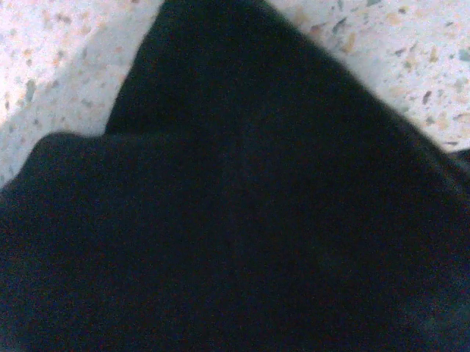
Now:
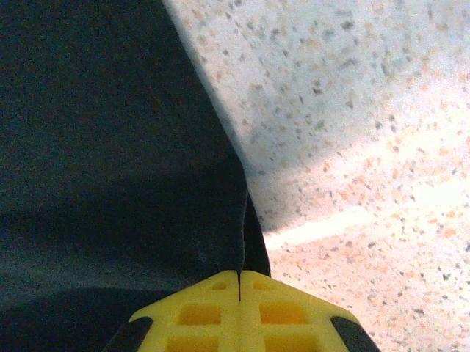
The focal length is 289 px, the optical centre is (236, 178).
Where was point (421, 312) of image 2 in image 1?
out of view
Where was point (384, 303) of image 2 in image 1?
out of view
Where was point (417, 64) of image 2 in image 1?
out of view
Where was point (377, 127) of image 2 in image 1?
out of view
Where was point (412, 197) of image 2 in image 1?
out of view
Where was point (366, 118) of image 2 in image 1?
out of view
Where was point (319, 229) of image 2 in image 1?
out of view
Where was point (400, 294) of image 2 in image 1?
out of view
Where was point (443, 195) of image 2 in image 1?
out of view
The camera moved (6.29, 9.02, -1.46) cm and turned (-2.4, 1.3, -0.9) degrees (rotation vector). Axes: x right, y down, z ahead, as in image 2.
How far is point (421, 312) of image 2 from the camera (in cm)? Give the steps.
Same point in image 1: out of view, so can't triangulate
Depth by eye ≈ 13.4 cm
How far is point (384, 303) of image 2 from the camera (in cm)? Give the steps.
Same point in image 1: out of view, so can't triangulate
Depth by eye ≈ 13.7 cm
